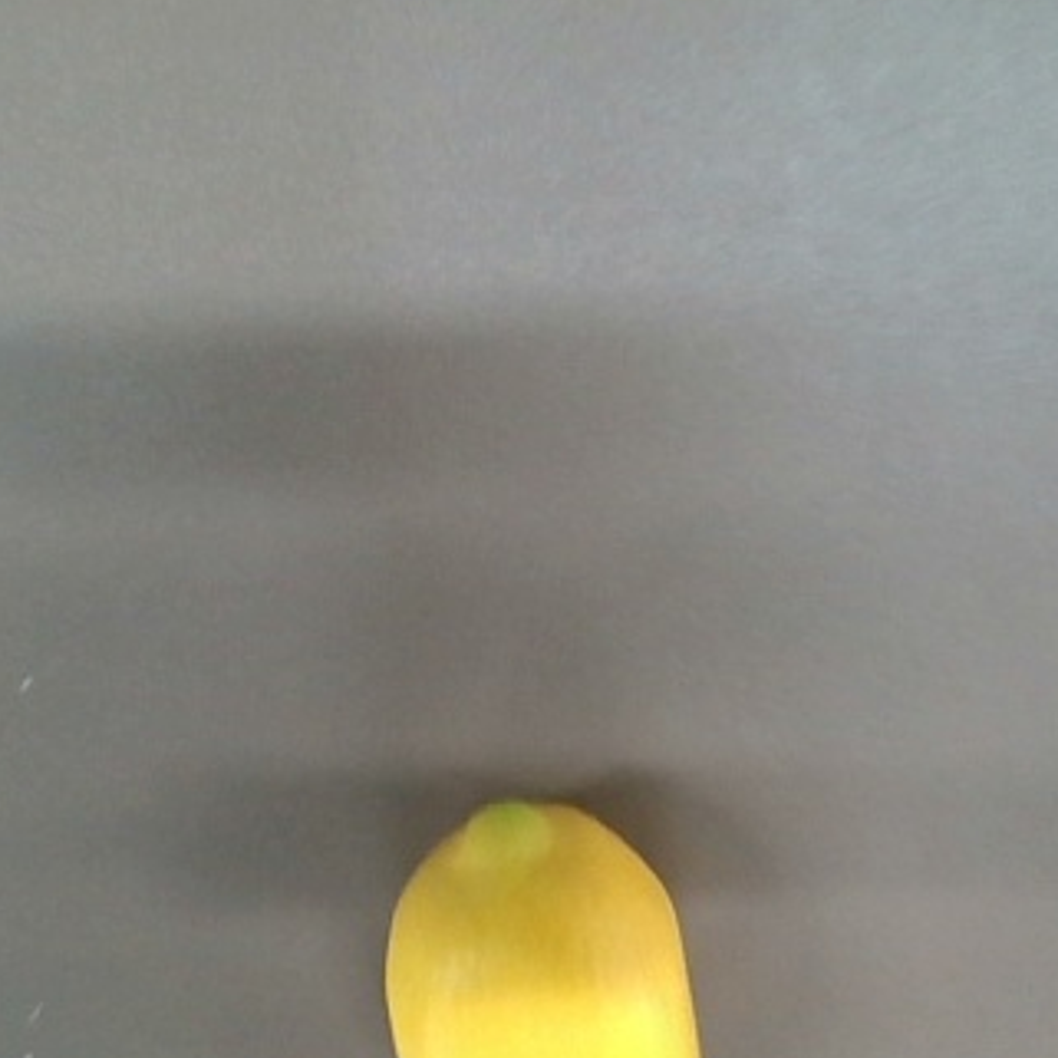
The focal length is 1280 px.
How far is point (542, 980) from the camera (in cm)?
24.0
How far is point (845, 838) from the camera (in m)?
0.28
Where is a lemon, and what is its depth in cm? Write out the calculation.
Pixel: (542, 1006)
Edge pixels: (389, 1031), (690, 988)
Apparent size = sqrt((690 - 389)^2 + (1031 - 988)^2) = 304 px
True size: about 6.0 cm
Depth = focal length * true size / apparent size = 1280 * 6.0 / 304 = 25.3 cm
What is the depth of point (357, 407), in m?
0.26
